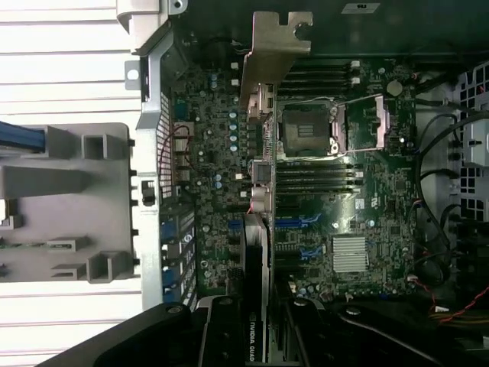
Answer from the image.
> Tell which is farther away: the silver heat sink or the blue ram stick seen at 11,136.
The silver heat sink
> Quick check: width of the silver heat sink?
4.3 centimetres
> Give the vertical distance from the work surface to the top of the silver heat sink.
1.9 centimetres
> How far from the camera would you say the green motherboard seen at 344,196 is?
38.3 centimetres
